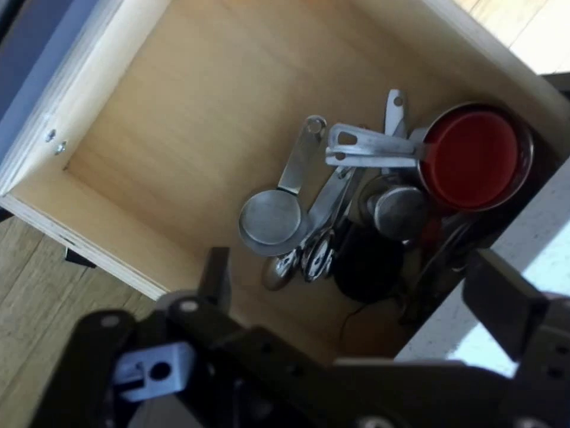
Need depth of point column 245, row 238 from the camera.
36.3 centimeters
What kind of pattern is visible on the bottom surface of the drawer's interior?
A wood grain pattern.
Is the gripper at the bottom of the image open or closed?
It is open.
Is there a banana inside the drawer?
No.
